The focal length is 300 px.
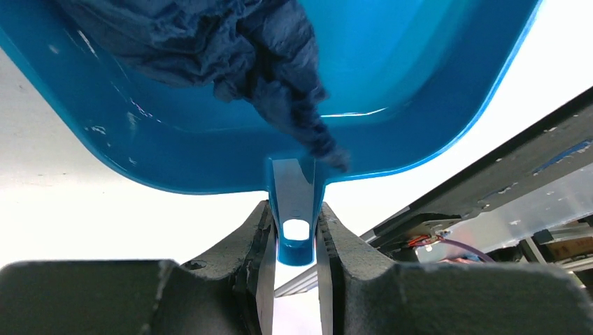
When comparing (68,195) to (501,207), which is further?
(501,207)

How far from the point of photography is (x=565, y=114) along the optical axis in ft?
0.642

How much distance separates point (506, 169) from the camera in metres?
0.255

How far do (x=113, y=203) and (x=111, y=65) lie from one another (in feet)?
0.302

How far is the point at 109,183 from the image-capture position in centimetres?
13.9

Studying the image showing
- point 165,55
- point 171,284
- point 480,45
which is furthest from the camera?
point 480,45

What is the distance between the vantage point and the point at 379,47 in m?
0.107

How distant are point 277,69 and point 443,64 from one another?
6.8 cm

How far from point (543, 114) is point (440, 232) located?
0.800 ft

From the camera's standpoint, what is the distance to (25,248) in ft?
0.581

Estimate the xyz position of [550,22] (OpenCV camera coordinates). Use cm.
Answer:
(9.3, -5.5, 11.2)

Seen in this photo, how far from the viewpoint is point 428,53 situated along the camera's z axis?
11.0 cm

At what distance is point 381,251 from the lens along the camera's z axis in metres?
0.389

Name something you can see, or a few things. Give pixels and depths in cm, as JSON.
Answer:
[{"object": "dustpan", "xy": [210, 154], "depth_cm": 11.3}, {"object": "dark blue wad", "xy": [231, 42], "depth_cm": 7.1}]

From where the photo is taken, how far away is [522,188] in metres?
0.304

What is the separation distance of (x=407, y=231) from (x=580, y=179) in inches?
7.50

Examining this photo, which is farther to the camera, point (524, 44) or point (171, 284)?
point (524, 44)

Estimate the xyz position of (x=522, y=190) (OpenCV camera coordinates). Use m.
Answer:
(0.230, 0.020, 0.311)
